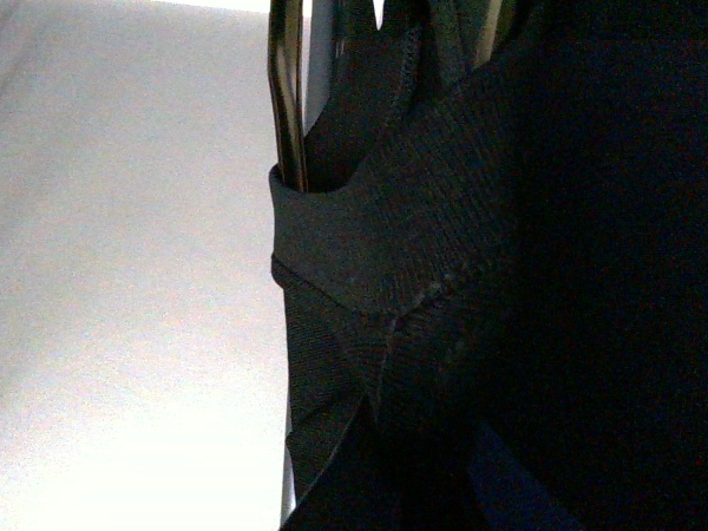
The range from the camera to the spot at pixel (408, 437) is 0.069 meters.
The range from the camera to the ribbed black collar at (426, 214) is 0.065 meters.
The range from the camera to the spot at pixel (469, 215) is 0.063 meters.
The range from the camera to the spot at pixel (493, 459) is 0.066 meters.
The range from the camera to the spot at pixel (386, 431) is 0.068 meters.
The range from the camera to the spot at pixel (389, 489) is 0.062 meters.
